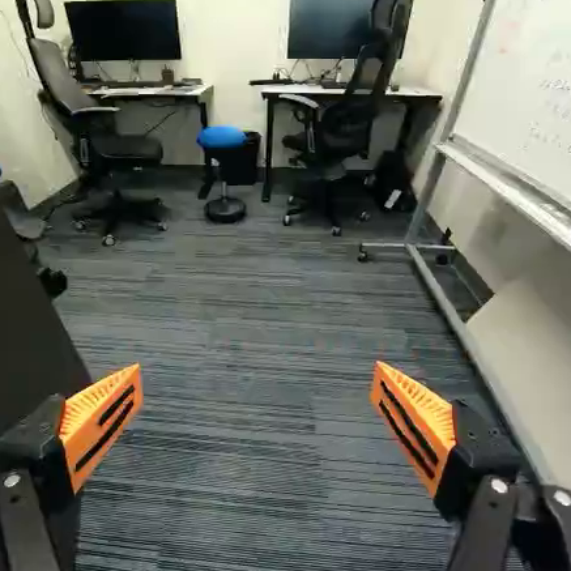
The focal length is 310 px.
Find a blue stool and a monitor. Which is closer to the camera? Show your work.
Blue stool: pixel (218, 141), depth ~ 195.2 cm
Monitor: pixel (120, 28), depth ~ 223.8 cm
Compare the depths: 195.2 < 223.8
Closer to the camera: blue stool
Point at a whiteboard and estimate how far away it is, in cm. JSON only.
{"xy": [558, 105], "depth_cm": 87.3}
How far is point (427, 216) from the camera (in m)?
2.229
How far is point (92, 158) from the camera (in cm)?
177.8
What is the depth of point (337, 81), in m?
2.464
